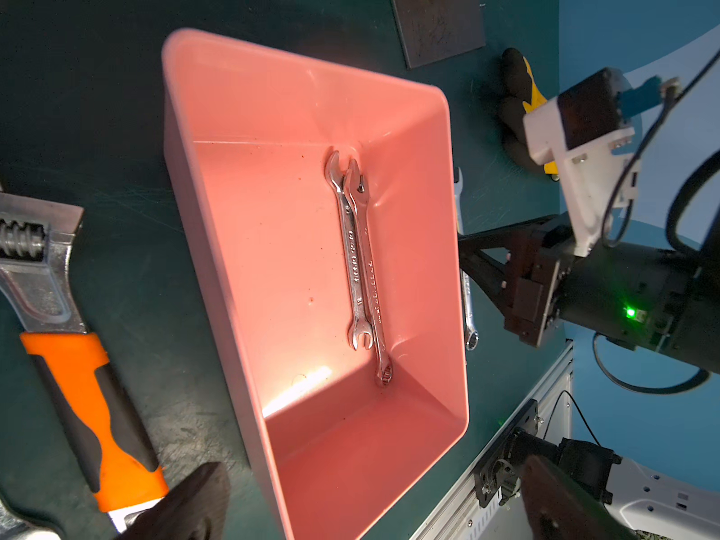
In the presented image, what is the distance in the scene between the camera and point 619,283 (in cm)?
17.8

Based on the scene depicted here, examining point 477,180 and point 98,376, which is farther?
point 477,180

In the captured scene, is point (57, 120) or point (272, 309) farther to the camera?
point (272, 309)

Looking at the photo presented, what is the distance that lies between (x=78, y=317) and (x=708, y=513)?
1.852ft

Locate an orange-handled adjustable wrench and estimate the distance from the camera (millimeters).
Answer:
(90,410), 152 millimeters

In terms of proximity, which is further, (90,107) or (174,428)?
(174,428)

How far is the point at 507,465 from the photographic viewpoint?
0.439 m

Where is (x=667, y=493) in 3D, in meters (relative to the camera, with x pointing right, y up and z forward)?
(0.354, -0.240, 0.315)

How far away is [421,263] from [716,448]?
0.707 meters

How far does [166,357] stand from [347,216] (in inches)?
5.91

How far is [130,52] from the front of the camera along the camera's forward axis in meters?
0.163

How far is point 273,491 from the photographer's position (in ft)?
0.446

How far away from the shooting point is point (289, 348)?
226 millimetres

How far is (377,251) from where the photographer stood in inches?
10.49

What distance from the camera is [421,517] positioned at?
1.133ft

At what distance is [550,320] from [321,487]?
0.629 ft

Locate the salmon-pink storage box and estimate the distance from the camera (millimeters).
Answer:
[277,235], 215 millimeters

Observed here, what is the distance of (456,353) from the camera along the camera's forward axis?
232mm

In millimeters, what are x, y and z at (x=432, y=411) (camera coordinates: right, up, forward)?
(65, -116, 258)
